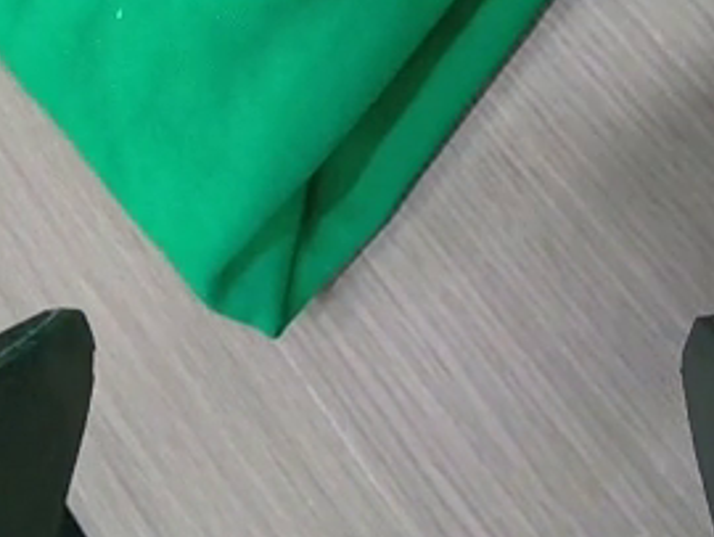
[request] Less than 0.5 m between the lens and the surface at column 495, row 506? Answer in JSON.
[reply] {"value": true}
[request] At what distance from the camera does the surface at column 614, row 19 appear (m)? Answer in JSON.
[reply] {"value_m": 0.173}
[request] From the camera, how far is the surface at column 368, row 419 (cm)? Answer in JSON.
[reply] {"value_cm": 23.4}
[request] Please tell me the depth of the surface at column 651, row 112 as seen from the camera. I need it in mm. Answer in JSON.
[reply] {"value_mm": 174}
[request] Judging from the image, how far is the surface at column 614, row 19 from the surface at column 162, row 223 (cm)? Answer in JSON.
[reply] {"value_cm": 10.1}
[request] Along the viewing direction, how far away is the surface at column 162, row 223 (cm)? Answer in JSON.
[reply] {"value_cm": 21.8}
